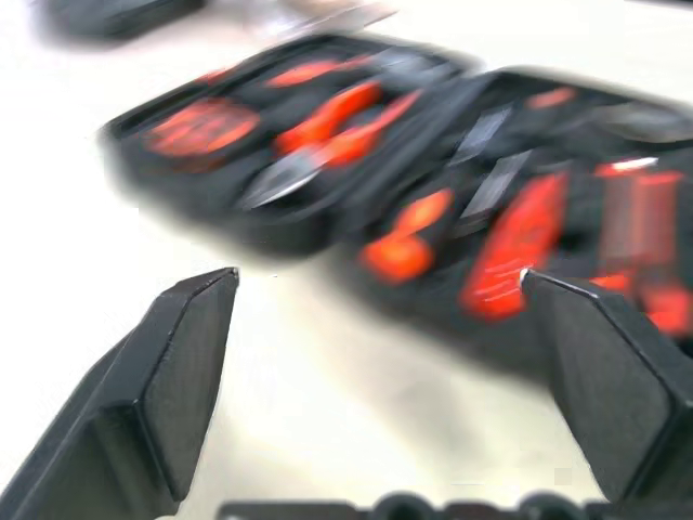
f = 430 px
What is the Euclidean distance between the spot at pixel (640, 260) and the spot at pixel (556, 309) in m? Roughly is fine. Number only.
Answer:
0.08
Estimate the true distance between the spot at pixel (517, 74) and the spot at pixel (164, 315). Use m. Roughly is fine. Number only.
Answer:
0.28
Distance from camera to the spot at pixel (377, 104) minus distance to the spot at pixel (556, 309): what is it in m? Roughly is fine. Number only.
Answer:
0.17
Give me the depth of the spot at pixel (626, 471). Use m. Roughly is fine. Number only.
Answer:
0.07
